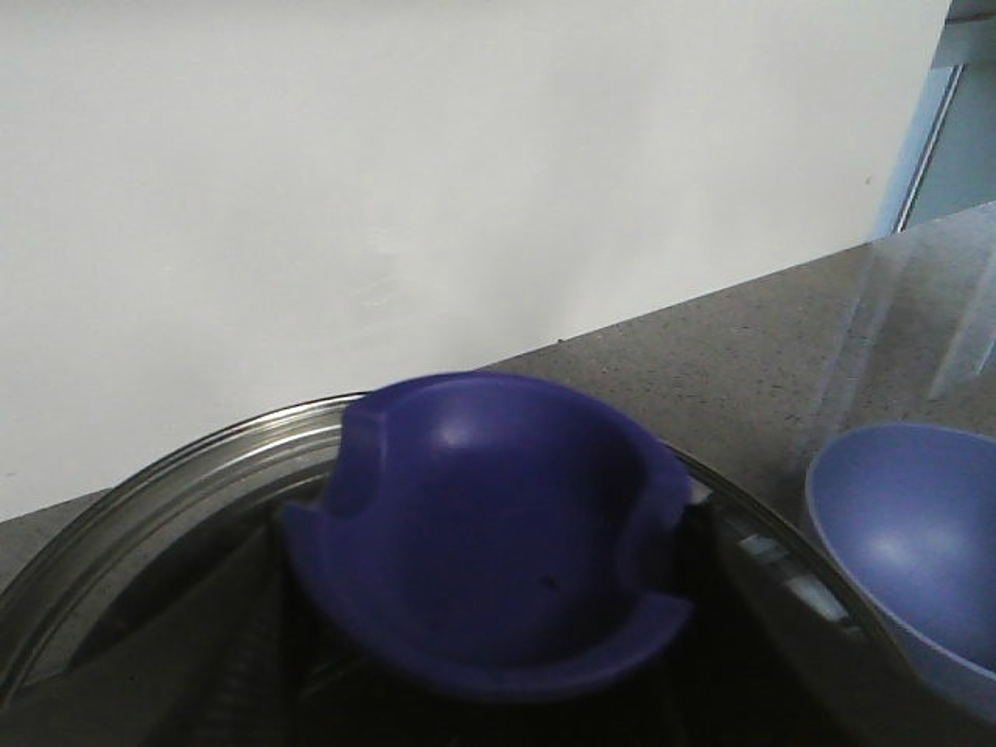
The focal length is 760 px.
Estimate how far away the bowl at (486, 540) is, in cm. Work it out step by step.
Actual size ≈ 5.5 cm
Opposite edges: (285, 536), (673, 536)
Size in pixels = 673 − 285 = 388 px
Distance from the camera = focal length × actual size ÷ size in pixels = 760 × 5.5 ÷ 388 = 10.8 cm
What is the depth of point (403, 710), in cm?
13.6
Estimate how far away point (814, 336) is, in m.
0.578
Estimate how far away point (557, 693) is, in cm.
8.9
